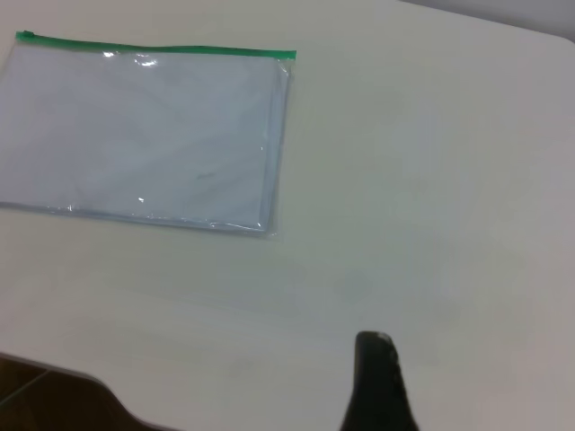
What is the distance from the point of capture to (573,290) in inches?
20.53

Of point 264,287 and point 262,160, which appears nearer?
point 264,287

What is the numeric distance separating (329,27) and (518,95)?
0.240m

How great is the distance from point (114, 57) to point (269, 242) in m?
0.293

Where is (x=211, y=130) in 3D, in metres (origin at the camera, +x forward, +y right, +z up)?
(0.586, -0.076, 0.096)

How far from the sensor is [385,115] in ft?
2.018

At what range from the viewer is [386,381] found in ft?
0.333

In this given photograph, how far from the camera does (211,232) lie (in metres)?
0.526

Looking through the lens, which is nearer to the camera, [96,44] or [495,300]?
[495,300]

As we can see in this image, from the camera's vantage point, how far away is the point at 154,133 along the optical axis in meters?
0.579

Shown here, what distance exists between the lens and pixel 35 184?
1.766ft

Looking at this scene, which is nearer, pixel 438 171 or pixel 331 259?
pixel 331 259

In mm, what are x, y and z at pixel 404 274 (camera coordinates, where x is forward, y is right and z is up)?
(518, 115, -51)

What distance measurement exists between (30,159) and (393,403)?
1.771 feet

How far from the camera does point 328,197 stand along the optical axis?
1.821 ft

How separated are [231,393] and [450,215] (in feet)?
0.911

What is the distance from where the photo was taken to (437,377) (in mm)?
470
